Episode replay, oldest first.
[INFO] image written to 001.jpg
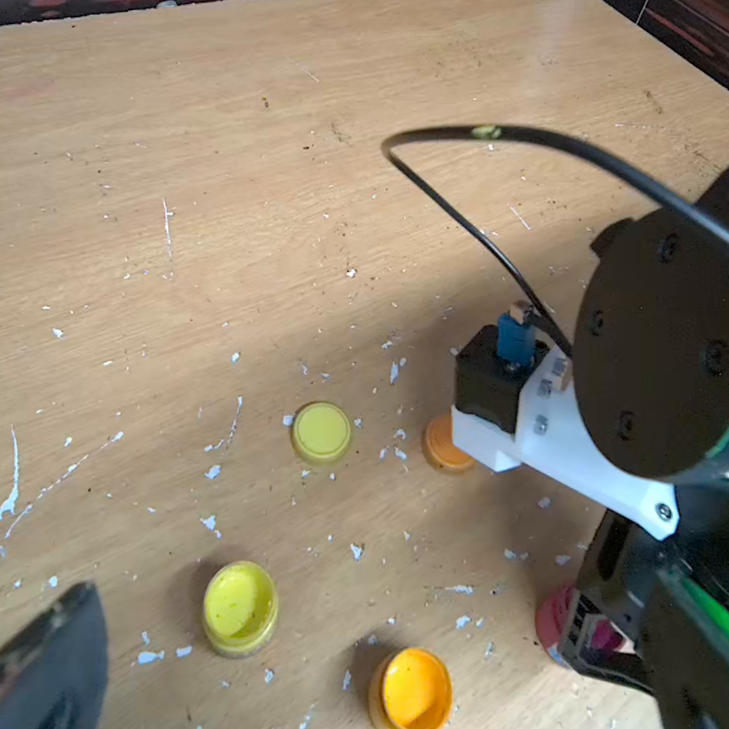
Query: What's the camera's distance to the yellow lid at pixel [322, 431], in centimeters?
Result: 31.5 cm
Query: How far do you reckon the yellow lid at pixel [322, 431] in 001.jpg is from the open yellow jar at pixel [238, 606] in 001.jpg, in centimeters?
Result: 9.3 cm
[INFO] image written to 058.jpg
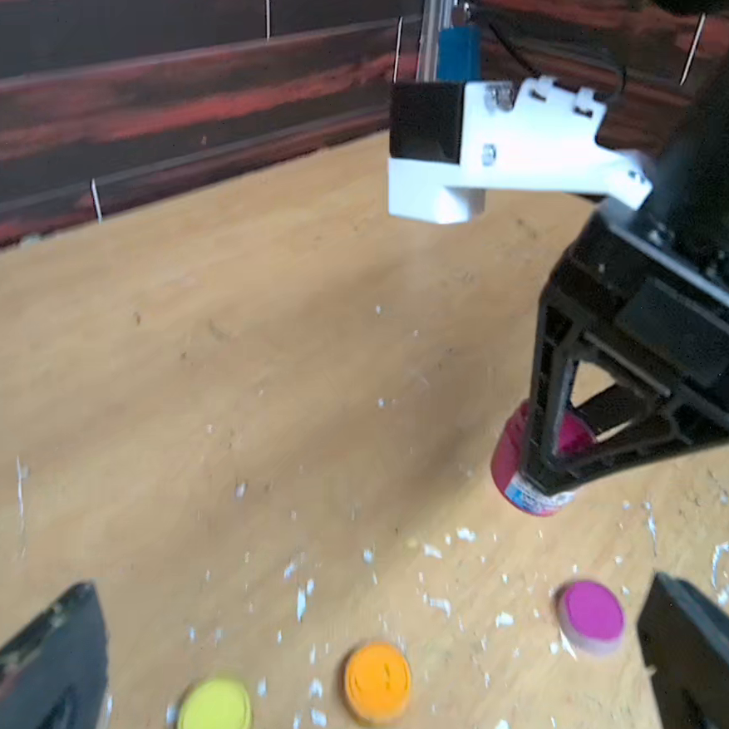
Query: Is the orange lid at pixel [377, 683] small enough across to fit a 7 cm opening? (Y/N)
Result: Y
